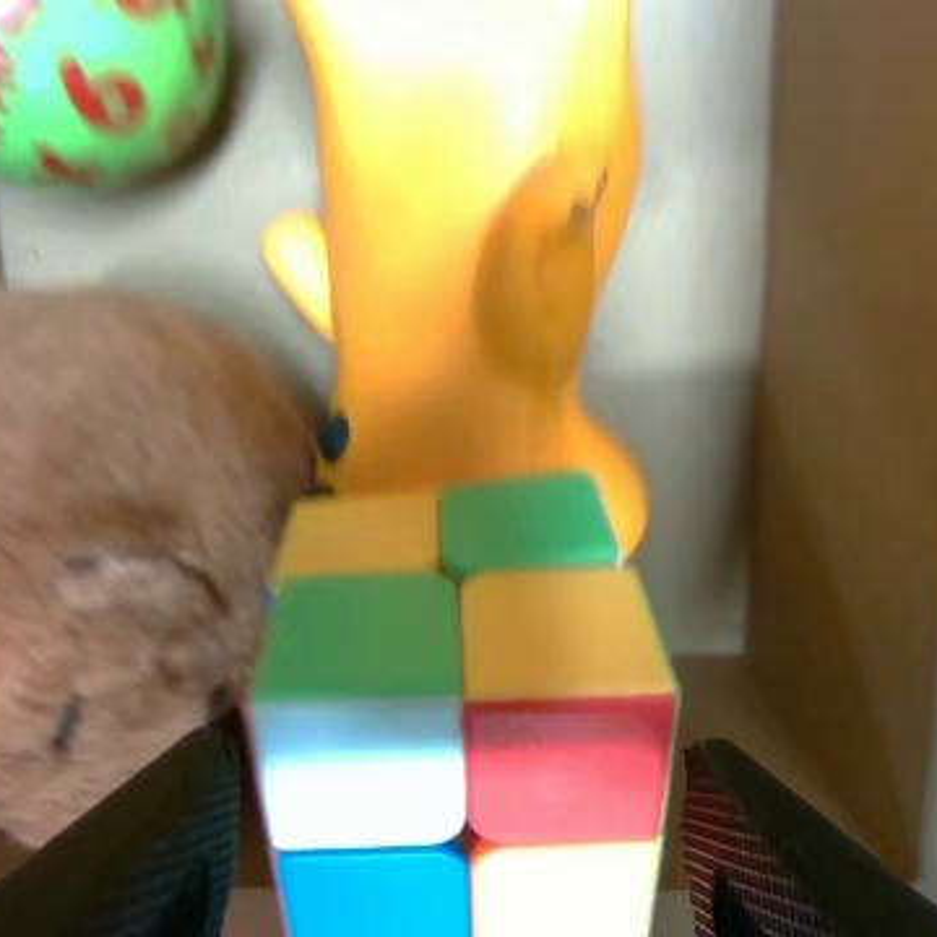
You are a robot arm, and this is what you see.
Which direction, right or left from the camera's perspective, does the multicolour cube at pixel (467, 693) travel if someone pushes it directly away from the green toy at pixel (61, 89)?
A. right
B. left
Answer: A
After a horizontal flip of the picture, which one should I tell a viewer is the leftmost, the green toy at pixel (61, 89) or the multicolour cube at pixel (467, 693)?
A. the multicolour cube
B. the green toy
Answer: A
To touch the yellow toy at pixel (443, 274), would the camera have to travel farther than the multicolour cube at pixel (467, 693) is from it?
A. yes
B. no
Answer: A
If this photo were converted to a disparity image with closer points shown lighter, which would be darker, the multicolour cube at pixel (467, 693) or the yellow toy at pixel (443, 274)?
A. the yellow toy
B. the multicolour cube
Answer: A
